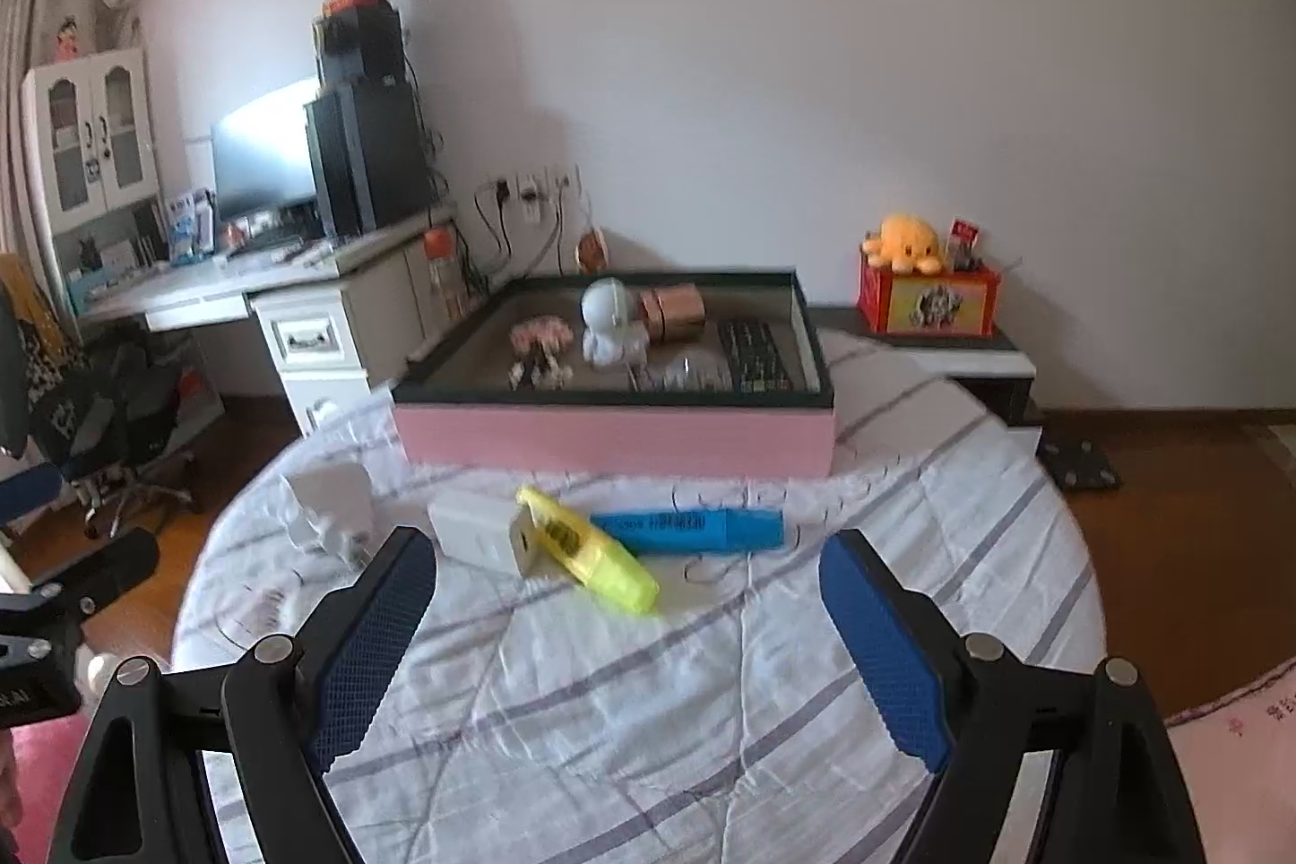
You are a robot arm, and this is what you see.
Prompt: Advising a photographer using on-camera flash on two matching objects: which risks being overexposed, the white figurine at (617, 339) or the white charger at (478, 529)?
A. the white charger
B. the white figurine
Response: A

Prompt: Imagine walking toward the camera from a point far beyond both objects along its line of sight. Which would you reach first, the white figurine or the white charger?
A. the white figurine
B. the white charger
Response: A

